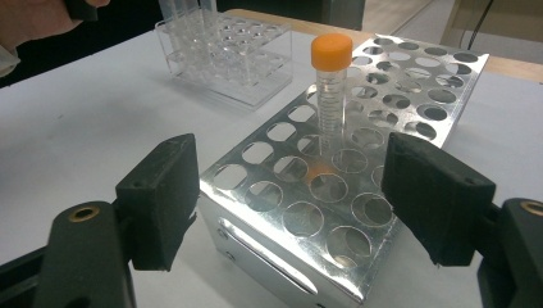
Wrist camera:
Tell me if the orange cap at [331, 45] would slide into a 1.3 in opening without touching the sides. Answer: yes
